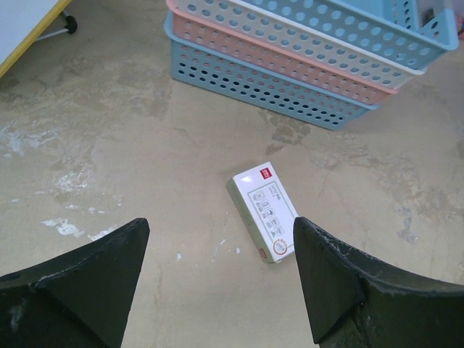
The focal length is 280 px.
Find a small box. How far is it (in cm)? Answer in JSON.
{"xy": [263, 203], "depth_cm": 33.8}
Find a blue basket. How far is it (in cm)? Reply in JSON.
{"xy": [197, 65], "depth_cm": 36.0}
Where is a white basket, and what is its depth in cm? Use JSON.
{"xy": [234, 14], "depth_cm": 28.2}
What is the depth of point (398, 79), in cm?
32.4
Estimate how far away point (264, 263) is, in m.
0.350
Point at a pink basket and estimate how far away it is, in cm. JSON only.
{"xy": [191, 28], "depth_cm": 30.6}
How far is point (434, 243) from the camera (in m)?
0.436
